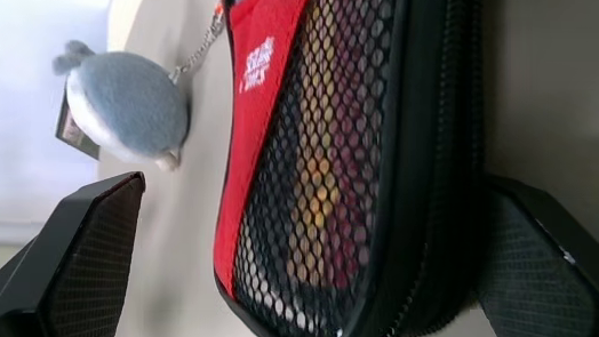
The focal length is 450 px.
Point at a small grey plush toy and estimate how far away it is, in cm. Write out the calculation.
Position in the image: (127, 104)
Edge pixels: (67, 93), (188, 121)
Span in pixels = √((188 − 67)² + (121 − 93)²) = 124 px
Actual span ≈ 7.6 cm
Depth = focal length × actual span ÷ span in pixels = 450 × 7.6 ÷ 124 = 27.6 cm
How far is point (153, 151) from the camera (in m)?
0.29
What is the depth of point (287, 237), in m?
0.12
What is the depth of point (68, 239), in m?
0.07
